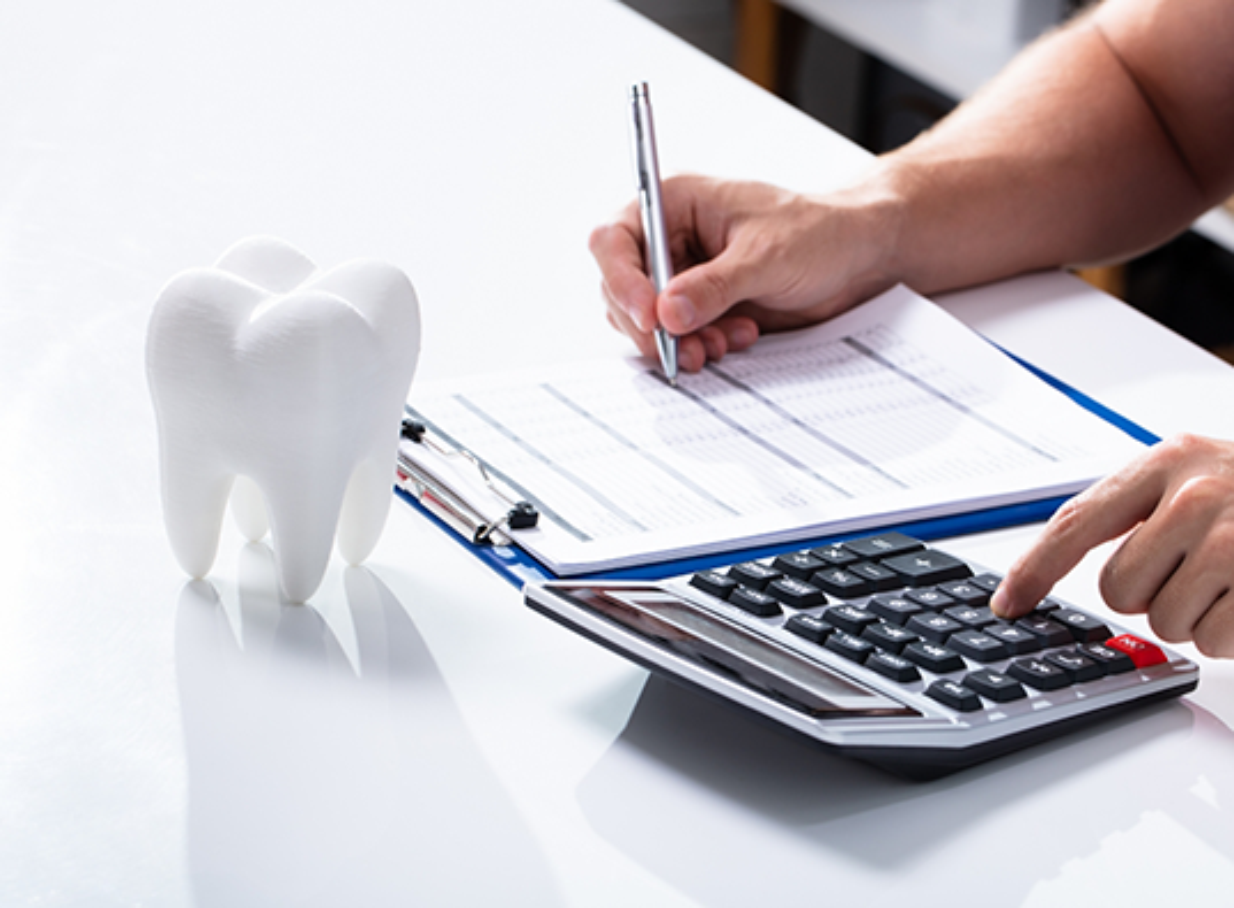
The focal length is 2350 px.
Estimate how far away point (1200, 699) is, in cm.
78.5
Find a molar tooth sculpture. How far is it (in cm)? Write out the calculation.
Position in the image: (279, 403)
Endpoints: (283, 591), (292, 247)
Span in the image = √((292 - 283)² + (591 - 247)²) = 344 px
Actual span ≈ 11.2 cm
Depth = focal length · actual span / span in the image = 2350 · 11.2 / 344 = 76.5 cm
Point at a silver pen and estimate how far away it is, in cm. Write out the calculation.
Position in the image: (653, 214)
Endpoints: (637, 83), (672, 385)
Span in the image = √((672 - 637)² + (385 - 83)²) = 304 px
Actual span ≈ 13.4 cm
Depth = focal length · actual span / span in the image = 2350 · 13.4 / 304 = 103.6 cm
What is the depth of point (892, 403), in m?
0.98
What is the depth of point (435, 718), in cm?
75.0
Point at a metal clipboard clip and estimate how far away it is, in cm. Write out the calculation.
Position in the image: (451, 497)
Endpoints: (400, 433), (513, 529)
Span in the image = √((513 - 400)² + (529 - 433)²) = 148 px
Actual span ≈ 5.5 cm
Depth = focal length · actual span / span in the image = 2350 · 5.5 / 148 = 87.3 cm
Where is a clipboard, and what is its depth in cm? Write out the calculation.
Position in the image: (534, 571)
Endpoints: (417, 509), (1154, 440)
Span in the image = √((1154 - 417)² + (509 - 440)²) = 740 px
Actual span ≈ 27.0 cm
Depth = focal length · actual span / span in the image = 2350 · 27.0 / 740 = 85.7 cm
